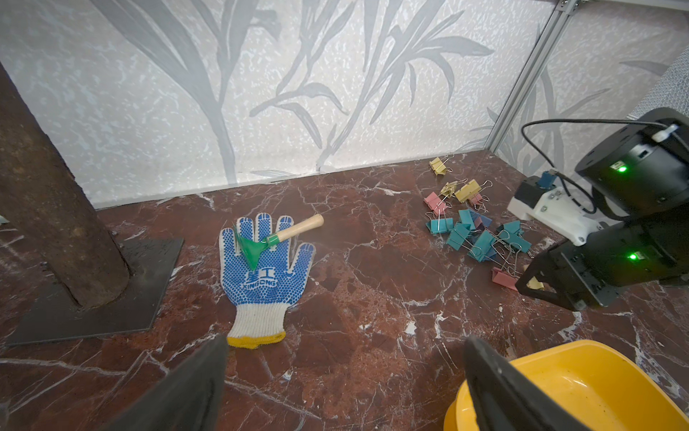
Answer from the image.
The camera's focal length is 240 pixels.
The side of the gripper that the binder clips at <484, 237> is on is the right.
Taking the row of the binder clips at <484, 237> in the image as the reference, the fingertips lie below it.
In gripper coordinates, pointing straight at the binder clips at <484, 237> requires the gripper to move down.
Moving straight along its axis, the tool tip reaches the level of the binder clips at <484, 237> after 12 inches.
